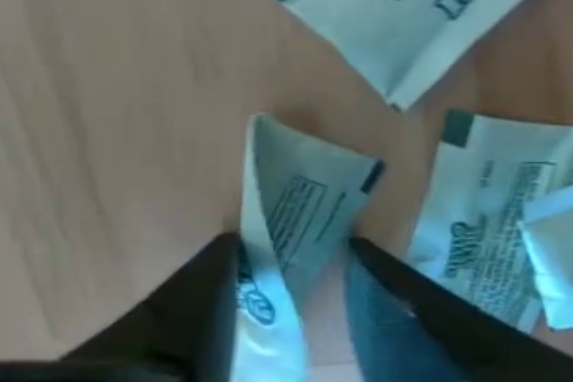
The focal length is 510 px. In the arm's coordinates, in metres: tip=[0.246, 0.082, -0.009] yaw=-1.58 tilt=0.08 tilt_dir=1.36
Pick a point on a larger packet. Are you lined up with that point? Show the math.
Larger packet: at (308, 178)
Where the gripper would land: (299, 264)
Offset right in the image ≈ 0.002 m
Offset up in the image ≈ 0.020 m
Image right, in the arm's axes = (cos(yaw), sin(yaw)) = (cos(-1.58), sin(-1.58)) = (-0.009, -1.000)
Image up, in the arm's axes = (-sin(yaw), cos(yaw)) = (1.000, -0.009)
Move = offset right × image right + offset up × image up = 0.002 × (-0.009, -1.000) + 0.020 × (1.000, -0.009) = (0.020, -0.002) m
Target = tip + move = (0.246, 0.082) + (0.020, -0.002) = (0.266, 0.080) m
Length of the move = √(0.020² + (-0.002)²) = 0.02010 m
Lined up (within 0.02 m)? 0.02010 ≥ 0.02, so no
